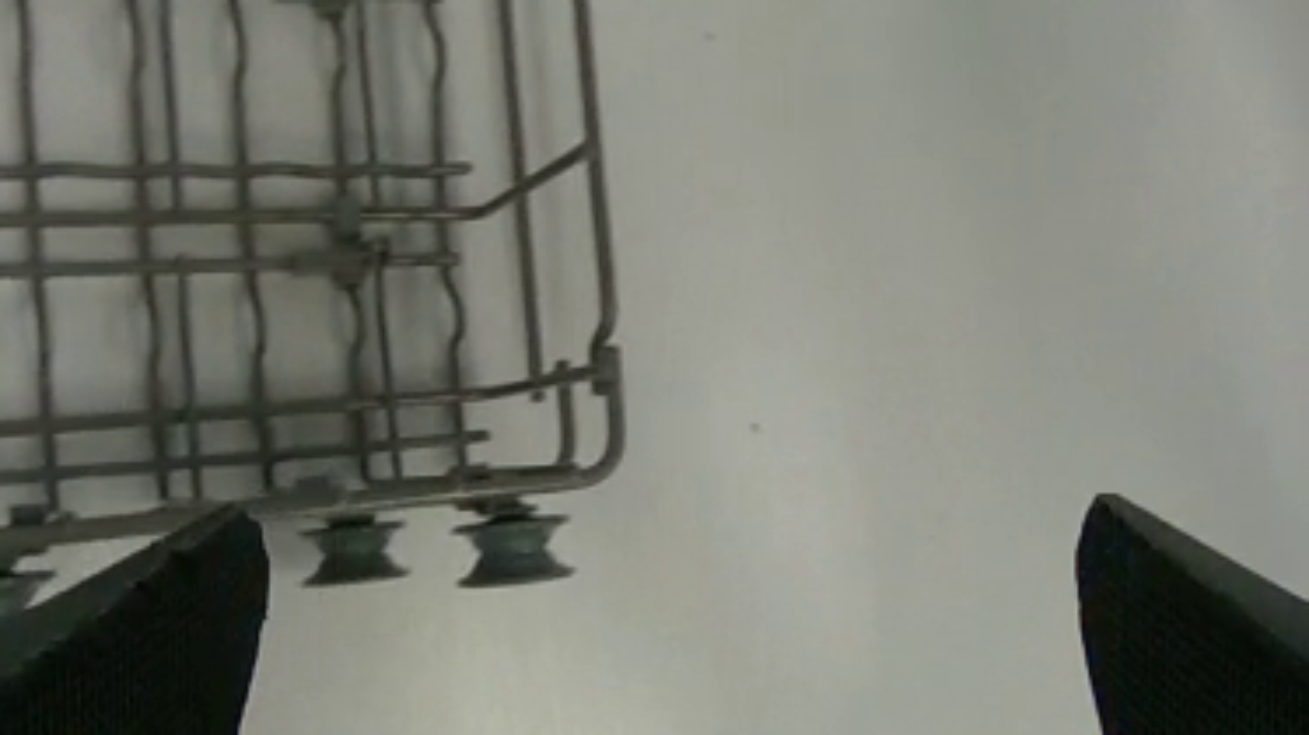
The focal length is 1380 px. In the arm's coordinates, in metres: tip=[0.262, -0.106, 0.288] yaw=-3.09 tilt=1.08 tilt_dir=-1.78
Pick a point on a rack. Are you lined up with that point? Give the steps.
Rack: pixel (36, 211)
Spot straight below the gripper: (260, 551)
Gap right in the image: about -0.064 m
Gap up in the image: about 0.092 m
Image right, in the arm's axes = (cos(yaw), sin(yaw)) = (cos(-3.09), sin(-3.09)) = (-0.999, -0.052)
Image up, in the arm's axes = (-sin(yaw), cos(yaw)) = (0.052, -0.999)
Move = gap right * image right + gap up * image up = -0.064 * (-0.999, -0.052) + 0.092 * (0.052, -0.999) = (0.069, -0.089) m
Goal = tip + move = (0.262, -0.106) + (0.069, -0.089) = (0.331, -0.195) m
Distance to move = sqrt(0.069^2 + (-0.089)^2) = 0.113 m
Lined up (within 0.02 m)? 0.113 >= 0.02, so no
